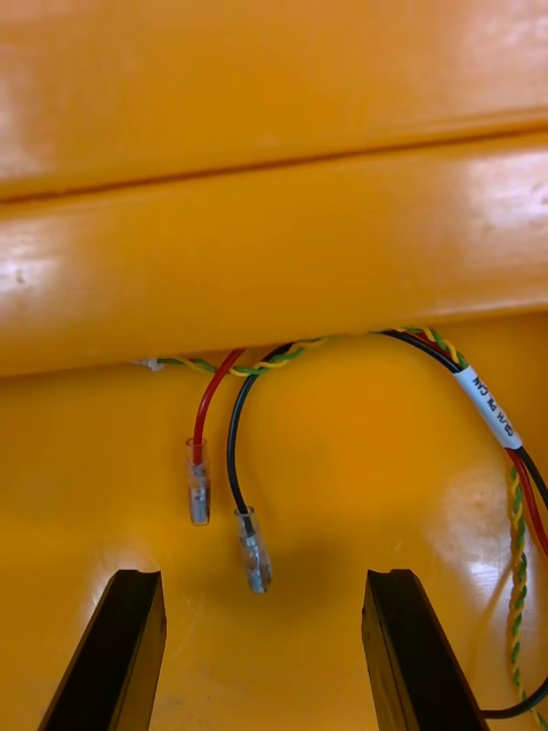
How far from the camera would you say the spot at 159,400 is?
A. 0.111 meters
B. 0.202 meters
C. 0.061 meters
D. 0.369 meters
A
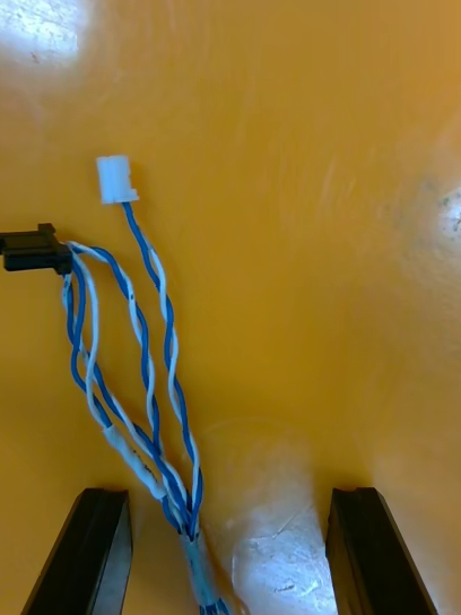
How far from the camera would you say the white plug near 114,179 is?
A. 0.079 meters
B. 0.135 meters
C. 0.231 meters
A
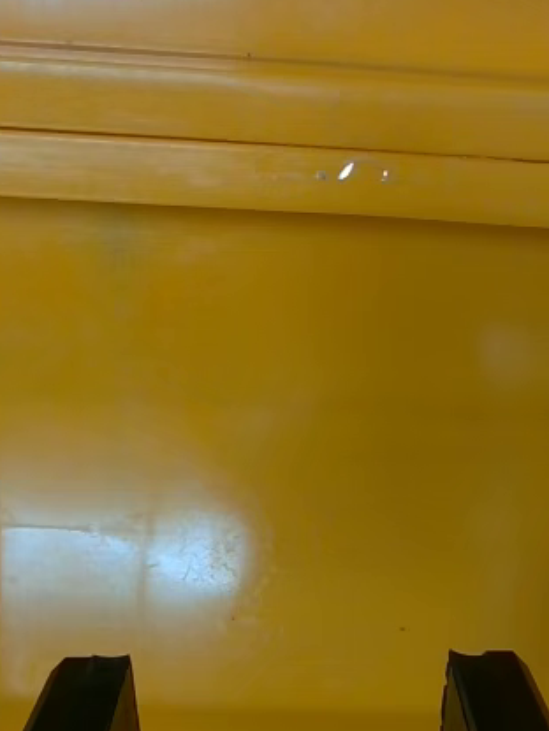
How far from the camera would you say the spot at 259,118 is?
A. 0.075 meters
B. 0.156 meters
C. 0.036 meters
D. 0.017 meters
B
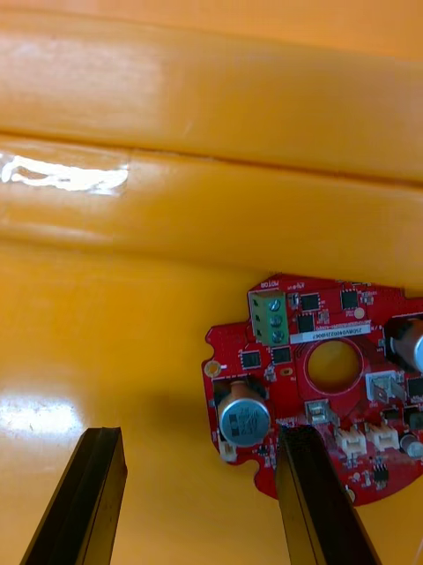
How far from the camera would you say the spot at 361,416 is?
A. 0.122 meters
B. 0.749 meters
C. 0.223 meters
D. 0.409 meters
A
